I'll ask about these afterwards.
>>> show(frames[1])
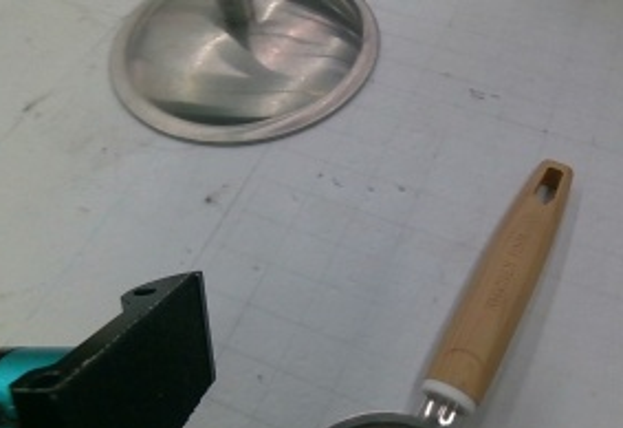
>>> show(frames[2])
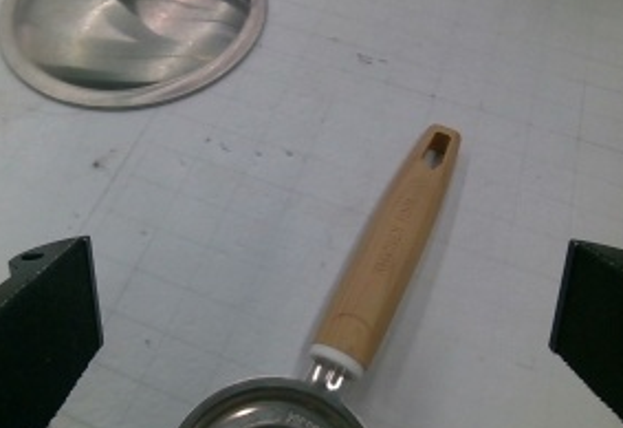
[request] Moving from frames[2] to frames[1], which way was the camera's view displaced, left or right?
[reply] Left.
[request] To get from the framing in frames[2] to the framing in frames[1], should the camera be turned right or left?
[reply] Left.
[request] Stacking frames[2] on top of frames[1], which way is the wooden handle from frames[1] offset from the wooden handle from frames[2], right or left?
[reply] Right.
